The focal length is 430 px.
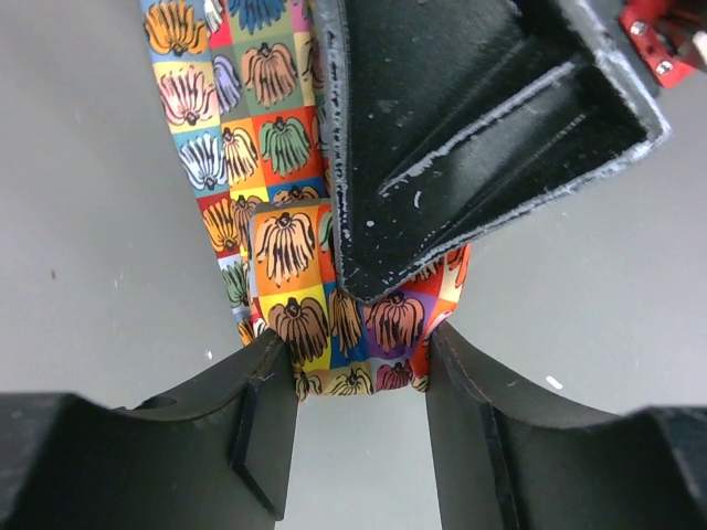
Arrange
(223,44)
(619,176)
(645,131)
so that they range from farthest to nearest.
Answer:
(619,176) → (223,44) → (645,131)

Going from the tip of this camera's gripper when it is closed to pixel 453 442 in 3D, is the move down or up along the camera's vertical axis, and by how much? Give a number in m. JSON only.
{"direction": "down", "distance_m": 0.019}

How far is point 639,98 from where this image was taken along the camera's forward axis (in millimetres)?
70

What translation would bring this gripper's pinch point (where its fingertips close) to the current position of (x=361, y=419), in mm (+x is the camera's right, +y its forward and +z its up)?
(0, 33, -46)

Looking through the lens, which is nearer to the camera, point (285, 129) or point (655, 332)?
point (285, 129)

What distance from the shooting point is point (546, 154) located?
0.088 m

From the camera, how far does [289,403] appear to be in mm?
120

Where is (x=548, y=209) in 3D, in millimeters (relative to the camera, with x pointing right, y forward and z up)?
(73, 165, 22)

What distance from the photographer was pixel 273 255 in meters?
0.116

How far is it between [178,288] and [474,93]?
0.134 m

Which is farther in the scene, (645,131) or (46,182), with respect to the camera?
(46,182)

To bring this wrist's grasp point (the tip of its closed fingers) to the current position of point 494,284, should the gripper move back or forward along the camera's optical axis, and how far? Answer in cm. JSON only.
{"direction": "forward", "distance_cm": 2.2}

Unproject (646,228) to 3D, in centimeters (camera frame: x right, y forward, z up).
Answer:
(11.3, 16.8, 1.5)

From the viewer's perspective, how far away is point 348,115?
0.083 metres

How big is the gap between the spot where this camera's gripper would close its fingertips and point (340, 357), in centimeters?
2.6

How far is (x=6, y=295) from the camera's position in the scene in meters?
0.167

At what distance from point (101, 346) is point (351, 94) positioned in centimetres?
15.2

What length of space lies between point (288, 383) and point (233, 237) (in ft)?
0.211

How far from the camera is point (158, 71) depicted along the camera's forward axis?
140mm

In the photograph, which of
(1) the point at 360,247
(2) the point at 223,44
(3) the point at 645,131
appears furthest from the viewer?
(2) the point at 223,44

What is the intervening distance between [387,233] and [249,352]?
0.044 m

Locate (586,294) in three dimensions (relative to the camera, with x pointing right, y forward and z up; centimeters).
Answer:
(9.2, 17.3, -1.2)

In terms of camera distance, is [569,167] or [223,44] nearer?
[569,167]

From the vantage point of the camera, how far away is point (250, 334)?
16.3cm

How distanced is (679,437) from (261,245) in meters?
0.101

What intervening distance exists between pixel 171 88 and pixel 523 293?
0.149 meters

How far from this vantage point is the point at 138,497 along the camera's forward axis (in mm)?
49
